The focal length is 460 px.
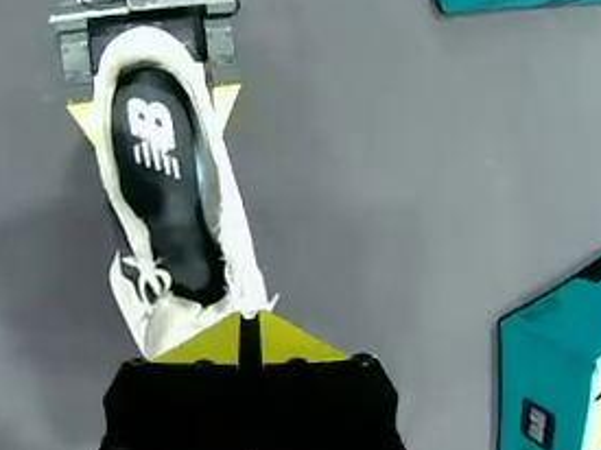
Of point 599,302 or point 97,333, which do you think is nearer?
point 97,333

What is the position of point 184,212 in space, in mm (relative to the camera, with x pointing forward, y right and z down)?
(317, -81, -8)

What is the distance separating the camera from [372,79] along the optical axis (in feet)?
1.26

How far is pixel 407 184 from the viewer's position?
0.41 m

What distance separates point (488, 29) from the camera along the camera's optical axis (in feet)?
1.35

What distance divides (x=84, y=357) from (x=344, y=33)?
1.162ft

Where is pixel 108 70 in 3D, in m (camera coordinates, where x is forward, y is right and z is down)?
(0.237, -0.109, -0.086)

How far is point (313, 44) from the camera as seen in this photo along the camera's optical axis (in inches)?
14.42

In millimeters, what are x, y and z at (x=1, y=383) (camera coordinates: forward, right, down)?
(331, -255, 153)

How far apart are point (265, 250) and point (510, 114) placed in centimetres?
28.1

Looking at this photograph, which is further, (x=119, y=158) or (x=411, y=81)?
(x=411, y=81)

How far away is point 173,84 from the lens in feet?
0.99

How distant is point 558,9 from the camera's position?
439 mm

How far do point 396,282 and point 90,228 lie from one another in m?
0.27

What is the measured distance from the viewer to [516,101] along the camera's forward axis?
432mm

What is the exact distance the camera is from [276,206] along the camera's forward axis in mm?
377

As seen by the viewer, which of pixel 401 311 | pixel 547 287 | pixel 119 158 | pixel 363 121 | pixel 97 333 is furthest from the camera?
pixel 547 287

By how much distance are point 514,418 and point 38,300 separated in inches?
19.51

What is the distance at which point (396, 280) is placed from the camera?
16.44 inches

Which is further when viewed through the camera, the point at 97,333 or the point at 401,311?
the point at 401,311

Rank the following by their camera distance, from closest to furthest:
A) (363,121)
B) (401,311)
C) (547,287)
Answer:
(363,121), (401,311), (547,287)

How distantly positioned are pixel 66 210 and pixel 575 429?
1.615ft

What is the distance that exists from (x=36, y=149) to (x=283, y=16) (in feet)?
0.76
